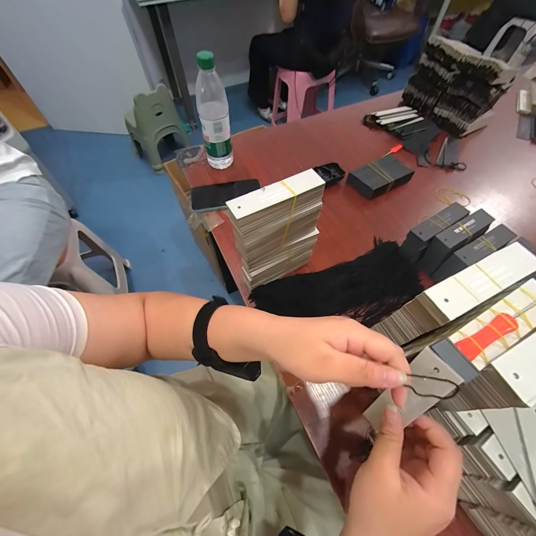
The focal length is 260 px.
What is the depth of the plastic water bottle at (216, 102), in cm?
55.2
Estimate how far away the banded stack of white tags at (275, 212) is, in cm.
35.8
